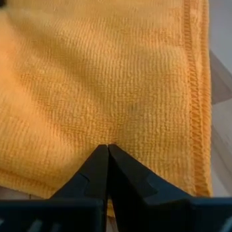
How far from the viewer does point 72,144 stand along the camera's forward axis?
10.8cm

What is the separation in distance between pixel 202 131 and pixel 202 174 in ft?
0.067

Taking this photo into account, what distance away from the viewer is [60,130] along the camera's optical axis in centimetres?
11.1

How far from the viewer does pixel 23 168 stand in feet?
0.325

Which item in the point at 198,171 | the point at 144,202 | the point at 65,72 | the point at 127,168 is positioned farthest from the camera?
the point at 65,72

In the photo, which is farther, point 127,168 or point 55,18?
point 55,18

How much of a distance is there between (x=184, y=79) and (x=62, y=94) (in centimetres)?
6.7

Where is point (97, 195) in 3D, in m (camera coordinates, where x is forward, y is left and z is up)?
(0.060, 0.005, -0.022)

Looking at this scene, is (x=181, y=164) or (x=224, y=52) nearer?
(x=181, y=164)

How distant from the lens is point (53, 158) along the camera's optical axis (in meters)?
0.101

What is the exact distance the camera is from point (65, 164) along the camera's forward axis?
0.102 metres

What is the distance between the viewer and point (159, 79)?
0.121 meters

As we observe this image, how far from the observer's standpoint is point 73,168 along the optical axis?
4.01 inches

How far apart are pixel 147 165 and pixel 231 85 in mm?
72

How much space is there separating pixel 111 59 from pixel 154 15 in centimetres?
4.5

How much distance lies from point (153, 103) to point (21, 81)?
0.077 m

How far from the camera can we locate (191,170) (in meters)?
0.102

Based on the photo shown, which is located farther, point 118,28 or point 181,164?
point 118,28

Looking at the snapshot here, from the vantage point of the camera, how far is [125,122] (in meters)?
0.112

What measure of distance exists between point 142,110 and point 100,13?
0.079 m

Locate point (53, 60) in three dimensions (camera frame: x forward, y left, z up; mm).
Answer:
(131, 39, 35)

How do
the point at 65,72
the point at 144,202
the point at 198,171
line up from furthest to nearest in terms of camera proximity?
the point at 65,72 → the point at 198,171 → the point at 144,202

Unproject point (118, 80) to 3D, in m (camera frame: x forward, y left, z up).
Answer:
(0.123, -0.001, 0.020)
